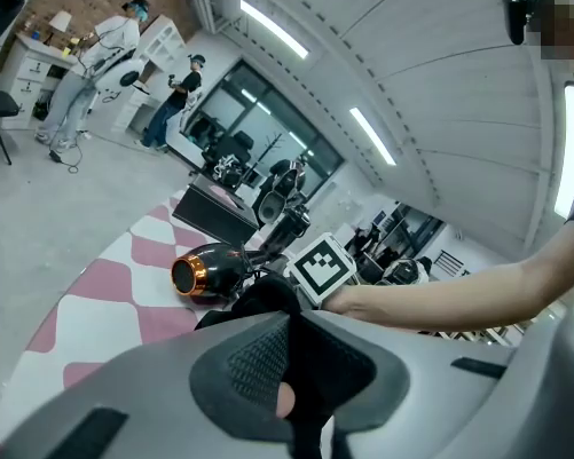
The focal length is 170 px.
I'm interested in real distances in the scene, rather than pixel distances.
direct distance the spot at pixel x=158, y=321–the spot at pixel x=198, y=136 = 426 cm
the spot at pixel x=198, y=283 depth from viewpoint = 22 cm
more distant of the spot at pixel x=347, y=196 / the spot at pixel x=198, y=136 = the spot at pixel x=347, y=196
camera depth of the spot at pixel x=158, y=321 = 18 cm
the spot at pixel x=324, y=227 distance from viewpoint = 427 cm
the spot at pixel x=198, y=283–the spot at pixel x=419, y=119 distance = 290 cm
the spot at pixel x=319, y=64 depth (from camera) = 217 cm
